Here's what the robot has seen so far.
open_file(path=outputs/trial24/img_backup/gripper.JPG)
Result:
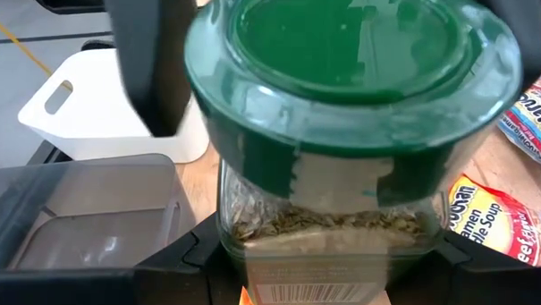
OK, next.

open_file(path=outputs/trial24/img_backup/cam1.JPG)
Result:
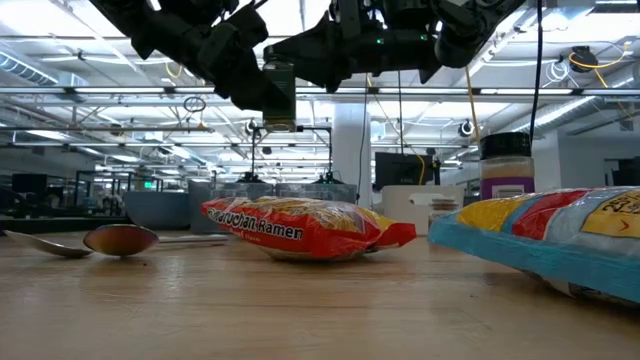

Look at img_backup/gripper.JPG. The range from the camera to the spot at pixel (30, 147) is 66.1 in.
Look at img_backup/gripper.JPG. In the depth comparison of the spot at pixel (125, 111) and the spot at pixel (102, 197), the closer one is the spot at pixel (102, 197).
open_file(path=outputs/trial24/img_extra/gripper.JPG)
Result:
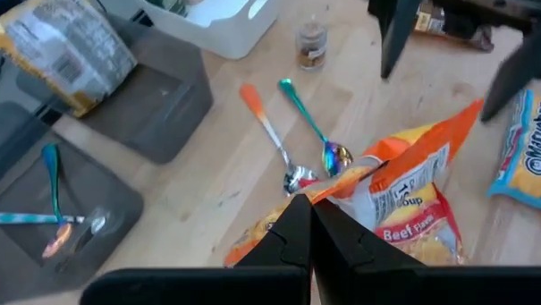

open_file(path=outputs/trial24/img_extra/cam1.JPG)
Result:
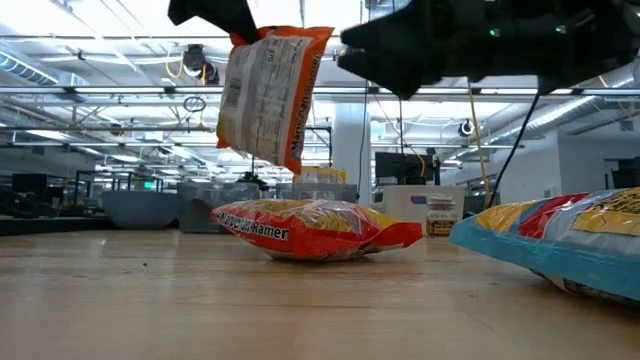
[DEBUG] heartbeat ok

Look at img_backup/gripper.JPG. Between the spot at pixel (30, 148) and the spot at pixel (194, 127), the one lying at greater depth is the spot at pixel (30, 148).
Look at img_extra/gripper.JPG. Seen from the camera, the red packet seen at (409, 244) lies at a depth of 10.0 in.
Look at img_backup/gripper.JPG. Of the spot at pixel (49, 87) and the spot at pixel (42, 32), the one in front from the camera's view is the spot at pixel (49, 87).
